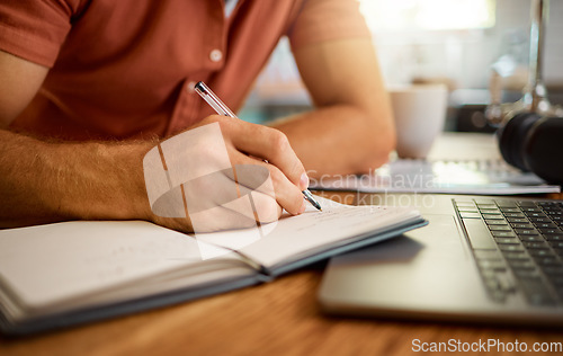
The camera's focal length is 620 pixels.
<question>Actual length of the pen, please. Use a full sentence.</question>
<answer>The span of the pen along its longest direction is 131 mm.</answer>
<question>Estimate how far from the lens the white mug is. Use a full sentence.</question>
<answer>The white mug appears at a camera distance of 776 mm.</answer>
